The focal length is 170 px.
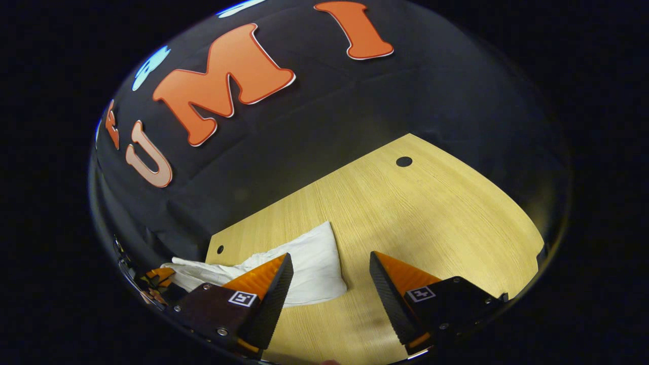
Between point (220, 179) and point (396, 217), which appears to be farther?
point (220, 179)

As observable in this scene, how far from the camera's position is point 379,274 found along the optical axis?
0.342 ft

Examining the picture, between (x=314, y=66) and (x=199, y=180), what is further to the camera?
(x=199, y=180)

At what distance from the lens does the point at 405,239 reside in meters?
0.31

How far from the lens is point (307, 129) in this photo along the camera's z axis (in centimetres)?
44.9

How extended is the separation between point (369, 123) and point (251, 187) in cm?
49.2

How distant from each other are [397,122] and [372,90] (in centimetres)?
17.4

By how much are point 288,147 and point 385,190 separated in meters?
0.33

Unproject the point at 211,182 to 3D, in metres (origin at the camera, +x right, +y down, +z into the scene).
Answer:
(-0.422, -0.016, 0.494)

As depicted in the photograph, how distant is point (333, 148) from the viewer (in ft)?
1.74

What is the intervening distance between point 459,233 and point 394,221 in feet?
0.55

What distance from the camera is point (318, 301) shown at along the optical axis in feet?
0.93

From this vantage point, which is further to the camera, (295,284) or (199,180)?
(199,180)

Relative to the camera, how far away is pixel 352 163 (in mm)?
600

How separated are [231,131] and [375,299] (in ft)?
1.93

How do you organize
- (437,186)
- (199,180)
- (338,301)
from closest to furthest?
(338,301)
(437,186)
(199,180)

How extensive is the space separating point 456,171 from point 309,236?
0.47 m

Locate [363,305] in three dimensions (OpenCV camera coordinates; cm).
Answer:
(7.8, 27.9, 24.2)

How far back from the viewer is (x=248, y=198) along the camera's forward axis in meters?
0.60

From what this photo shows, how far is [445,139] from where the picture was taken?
49.0 cm

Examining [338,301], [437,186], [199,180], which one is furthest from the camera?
[199,180]

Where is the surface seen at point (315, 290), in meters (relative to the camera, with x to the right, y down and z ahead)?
(-0.023, 0.272, 0.301)

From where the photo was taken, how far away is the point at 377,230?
0.36 metres
